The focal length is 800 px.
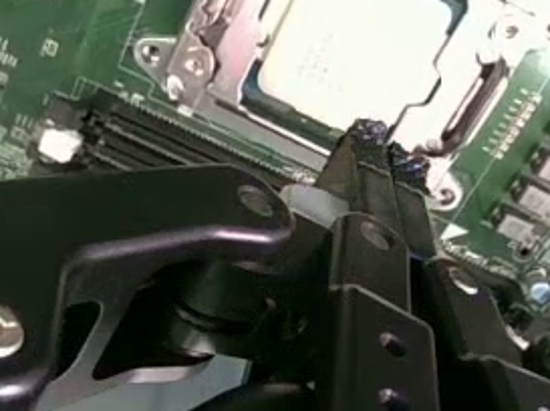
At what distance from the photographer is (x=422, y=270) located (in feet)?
0.40

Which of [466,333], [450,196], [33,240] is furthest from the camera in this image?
[450,196]

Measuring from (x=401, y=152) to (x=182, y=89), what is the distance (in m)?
0.09

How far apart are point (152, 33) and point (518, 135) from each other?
0.11 metres

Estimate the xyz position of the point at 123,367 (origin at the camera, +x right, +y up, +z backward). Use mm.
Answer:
(-19, -21, -102)

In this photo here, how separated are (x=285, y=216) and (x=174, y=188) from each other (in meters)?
0.02

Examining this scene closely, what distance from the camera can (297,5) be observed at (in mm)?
206

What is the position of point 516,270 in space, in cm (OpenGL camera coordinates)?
(7.6, -2.1, -24.7)

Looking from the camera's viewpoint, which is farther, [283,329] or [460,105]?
[460,105]

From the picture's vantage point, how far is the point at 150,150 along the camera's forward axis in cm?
23.3

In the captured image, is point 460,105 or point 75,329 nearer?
point 75,329

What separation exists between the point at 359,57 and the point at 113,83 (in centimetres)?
6.9

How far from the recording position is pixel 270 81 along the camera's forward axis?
0.21 metres

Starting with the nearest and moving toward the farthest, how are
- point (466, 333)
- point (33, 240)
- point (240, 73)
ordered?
point (33, 240)
point (466, 333)
point (240, 73)

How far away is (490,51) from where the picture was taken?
0.21 metres

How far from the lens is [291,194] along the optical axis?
5.14 inches

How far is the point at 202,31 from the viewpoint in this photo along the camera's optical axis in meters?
0.21

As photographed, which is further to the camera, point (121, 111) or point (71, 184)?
point (121, 111)

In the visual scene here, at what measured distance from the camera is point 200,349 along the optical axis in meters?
0.11

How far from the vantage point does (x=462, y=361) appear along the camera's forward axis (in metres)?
0.10

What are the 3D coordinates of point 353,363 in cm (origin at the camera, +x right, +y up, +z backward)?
(0.8, -1.7, -8.4)

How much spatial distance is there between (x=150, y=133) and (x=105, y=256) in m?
0.14

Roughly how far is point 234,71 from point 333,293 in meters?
0.13
